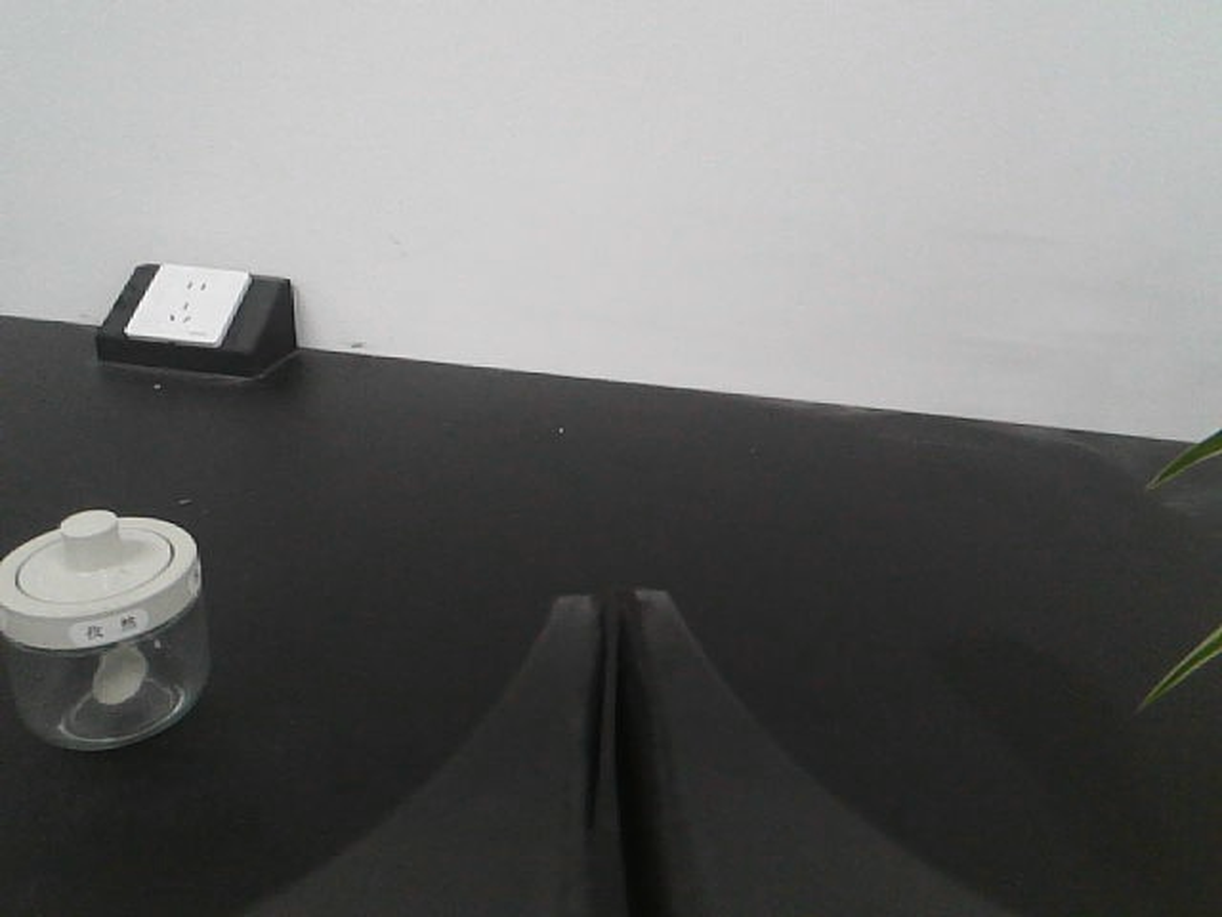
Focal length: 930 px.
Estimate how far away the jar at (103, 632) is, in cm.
40.8
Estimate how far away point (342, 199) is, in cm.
84.7
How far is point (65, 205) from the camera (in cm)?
88.1
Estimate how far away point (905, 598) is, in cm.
58.2
